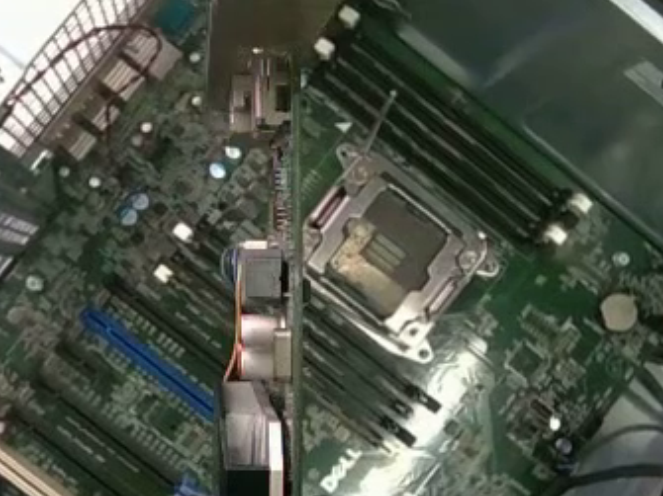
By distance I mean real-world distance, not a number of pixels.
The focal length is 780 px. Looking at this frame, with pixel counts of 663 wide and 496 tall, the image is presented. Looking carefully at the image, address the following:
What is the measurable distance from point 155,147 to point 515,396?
0.22 meters

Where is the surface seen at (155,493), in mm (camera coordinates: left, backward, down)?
(88, -377, 123)

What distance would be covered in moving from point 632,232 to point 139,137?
0.847ft

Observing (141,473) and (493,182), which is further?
(493,182)

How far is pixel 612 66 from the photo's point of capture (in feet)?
1.01

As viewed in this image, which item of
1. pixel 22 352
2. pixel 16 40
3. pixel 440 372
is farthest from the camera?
pixel 440 372

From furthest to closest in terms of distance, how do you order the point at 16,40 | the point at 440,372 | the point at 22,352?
1. the point at 440,372
2. the point at 22,352
3. the point at 16,40

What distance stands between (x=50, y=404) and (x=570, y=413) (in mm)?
267

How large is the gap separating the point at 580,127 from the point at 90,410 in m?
0.27

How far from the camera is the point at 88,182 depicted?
37.9cm

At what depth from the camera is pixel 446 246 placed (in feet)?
1.34

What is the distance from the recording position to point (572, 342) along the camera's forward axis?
42.0cm

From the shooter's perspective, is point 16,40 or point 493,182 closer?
point 16,40

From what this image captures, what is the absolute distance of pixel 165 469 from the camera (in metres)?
0.38

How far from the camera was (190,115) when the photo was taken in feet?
1.29

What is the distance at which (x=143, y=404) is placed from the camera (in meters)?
0.38

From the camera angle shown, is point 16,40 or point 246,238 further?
point 246,238

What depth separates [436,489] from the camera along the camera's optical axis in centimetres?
40.3

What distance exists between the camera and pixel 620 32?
0.929 feet

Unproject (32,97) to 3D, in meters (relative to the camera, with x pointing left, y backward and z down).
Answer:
(0.120, -0.304, -0.061)

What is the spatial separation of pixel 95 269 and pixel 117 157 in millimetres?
58

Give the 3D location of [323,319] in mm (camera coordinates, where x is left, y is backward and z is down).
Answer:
(5, -396, 36)

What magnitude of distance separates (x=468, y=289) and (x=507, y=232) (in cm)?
3.6
